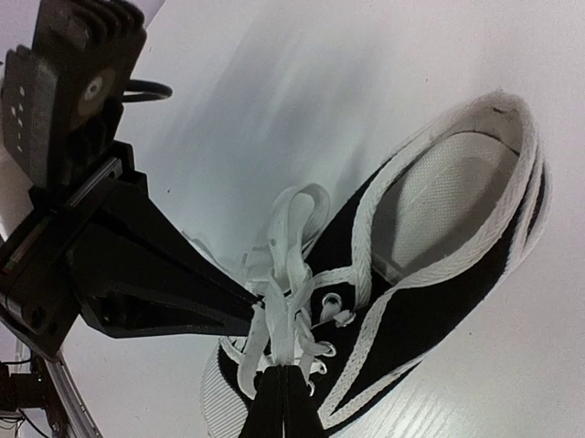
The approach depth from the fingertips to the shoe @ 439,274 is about 1.2 centimeters.
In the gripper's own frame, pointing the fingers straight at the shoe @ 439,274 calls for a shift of 4.9 centimeters to the right and 3.2 centimeters up.
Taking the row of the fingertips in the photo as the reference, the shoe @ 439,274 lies above it.
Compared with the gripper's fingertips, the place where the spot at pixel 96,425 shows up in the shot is lower.
